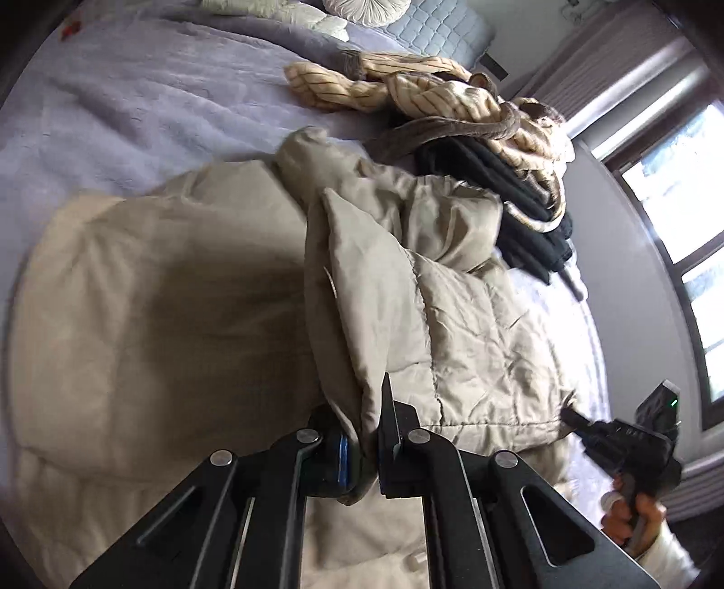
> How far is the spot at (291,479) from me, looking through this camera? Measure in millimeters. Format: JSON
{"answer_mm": 58}
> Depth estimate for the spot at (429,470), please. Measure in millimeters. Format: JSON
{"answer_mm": 62}
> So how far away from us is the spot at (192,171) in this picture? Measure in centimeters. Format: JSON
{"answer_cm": 16.4}
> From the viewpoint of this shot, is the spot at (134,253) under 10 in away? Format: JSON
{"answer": true}
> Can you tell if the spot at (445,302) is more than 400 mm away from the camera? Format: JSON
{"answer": false}
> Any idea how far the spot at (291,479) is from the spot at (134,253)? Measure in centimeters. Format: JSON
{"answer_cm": 13.9}
